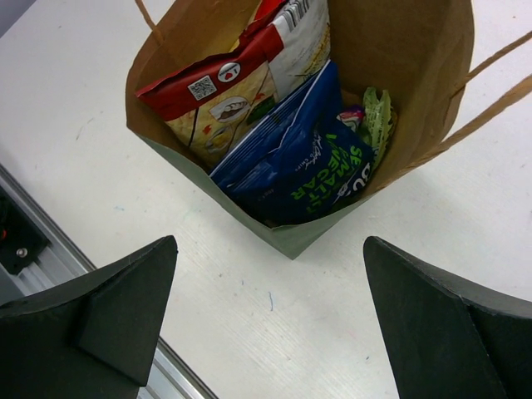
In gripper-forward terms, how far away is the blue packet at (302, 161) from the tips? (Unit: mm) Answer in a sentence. Along the gripper's pointing direction, the blue packet at (302, 161) lies ahead of the fingertips by 98 mm.
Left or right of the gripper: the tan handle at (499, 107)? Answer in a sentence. To center on the tan handle at (499, 107), the arm must translate right.
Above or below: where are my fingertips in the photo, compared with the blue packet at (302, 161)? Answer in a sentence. The fingertips appear below the blue packet at (302, 161) in the photo.
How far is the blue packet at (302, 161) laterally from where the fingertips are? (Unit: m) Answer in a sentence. The horizontal offset in the image from the tool tip to the blue packet at (302, 161) is 0.023 m right.
